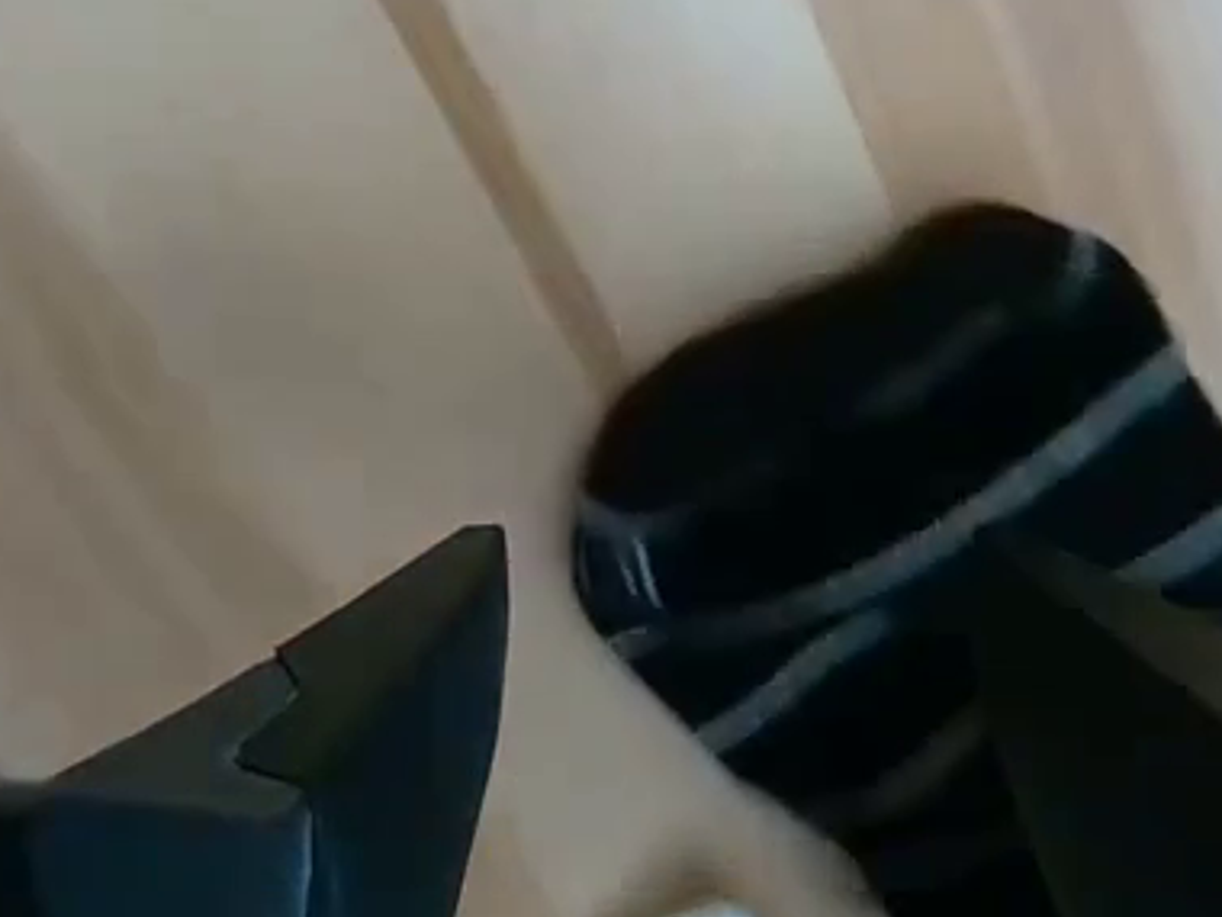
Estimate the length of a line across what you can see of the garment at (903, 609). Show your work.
True span ≈ 7.6 cm
Endpoints: (735, 771), (1176, 348)
Apparent span = √((1176 - 735)² + (771 - 348)²) = 611 px
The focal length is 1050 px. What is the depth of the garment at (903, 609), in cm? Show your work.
Distance = focal length × true span / apparent span = 1050 × 7.6 / 611 = 13.1 cm
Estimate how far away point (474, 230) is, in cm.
12.3
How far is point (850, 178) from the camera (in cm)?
12.5
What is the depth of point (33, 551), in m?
0.13
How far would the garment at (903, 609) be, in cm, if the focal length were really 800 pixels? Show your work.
Distance = focal length × true span / apparent span = 800 × 7.6 / 611 = 10.0 cm
